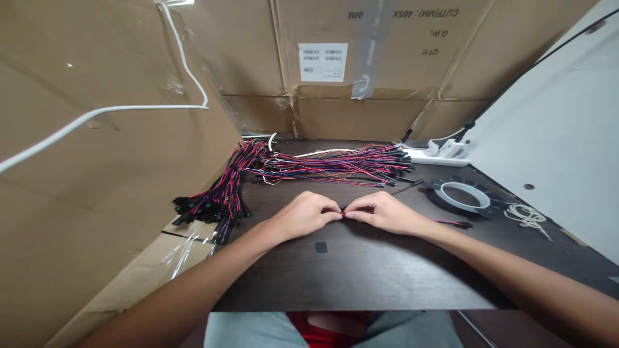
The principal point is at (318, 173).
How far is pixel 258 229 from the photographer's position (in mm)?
206

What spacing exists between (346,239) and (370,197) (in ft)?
0.335

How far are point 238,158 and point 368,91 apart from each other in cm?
40.6

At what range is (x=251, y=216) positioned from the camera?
292mm

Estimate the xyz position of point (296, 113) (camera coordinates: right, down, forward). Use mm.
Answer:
(-65, -235, 451)

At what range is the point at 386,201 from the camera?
0.222m

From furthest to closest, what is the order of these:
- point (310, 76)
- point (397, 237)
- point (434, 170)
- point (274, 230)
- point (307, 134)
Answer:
point (307, 134), point (434, 170), point (310, 76), point (397, 237), point (274, 230)

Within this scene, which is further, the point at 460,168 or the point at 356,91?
the point at 460,168

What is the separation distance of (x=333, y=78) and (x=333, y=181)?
31.7 centimetres

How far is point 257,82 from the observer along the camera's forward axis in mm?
377

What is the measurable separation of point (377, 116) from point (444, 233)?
15.59 inches

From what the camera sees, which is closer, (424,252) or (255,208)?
(424,252)

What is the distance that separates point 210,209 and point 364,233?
27.3 centimetres

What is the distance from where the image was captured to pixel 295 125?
48.7 cm

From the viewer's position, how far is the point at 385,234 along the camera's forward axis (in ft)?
0.846

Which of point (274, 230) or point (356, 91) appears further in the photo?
point (356, 91)

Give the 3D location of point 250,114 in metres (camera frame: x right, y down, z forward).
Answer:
(-0.209, -0.243, 0.469)

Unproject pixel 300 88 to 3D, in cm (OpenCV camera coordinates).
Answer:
(-4.4, -28.3, 38.1)

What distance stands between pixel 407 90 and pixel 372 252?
1.503ft

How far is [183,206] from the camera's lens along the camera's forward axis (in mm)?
259

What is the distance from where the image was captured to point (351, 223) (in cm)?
27.4

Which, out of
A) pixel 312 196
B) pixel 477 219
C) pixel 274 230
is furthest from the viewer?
pixel 477 219

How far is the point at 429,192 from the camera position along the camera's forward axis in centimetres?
33.7
